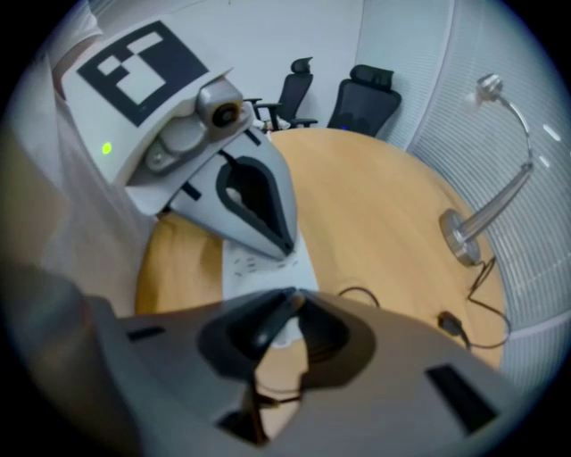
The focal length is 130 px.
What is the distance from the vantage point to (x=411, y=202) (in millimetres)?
249

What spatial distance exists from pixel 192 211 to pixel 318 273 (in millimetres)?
146

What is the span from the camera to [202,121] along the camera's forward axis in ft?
0.253

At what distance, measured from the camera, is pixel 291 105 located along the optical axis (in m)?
1.067

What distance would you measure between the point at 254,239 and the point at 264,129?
1467 millimetres

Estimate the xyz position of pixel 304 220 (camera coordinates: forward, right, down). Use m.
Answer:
(0.198, 0.023, -0.006)

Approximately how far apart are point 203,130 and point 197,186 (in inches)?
1.74

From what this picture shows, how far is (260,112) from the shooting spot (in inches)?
55.18

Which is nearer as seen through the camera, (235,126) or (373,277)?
(235,126)

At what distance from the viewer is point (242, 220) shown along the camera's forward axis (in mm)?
111

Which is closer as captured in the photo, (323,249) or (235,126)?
(235,126)

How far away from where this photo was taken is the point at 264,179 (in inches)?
4.80

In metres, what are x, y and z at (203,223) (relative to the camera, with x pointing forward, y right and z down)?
(0.099, -0.070, 0.000)

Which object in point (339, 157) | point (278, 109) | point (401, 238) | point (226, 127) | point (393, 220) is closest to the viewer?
point (226, 127)

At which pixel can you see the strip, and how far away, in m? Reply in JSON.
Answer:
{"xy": [254, 263], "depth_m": 0.131}

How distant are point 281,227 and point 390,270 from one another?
165 mm

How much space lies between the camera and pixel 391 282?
0.147 metres

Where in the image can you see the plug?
[450, 323]

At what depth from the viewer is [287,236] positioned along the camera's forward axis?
0.129 meters
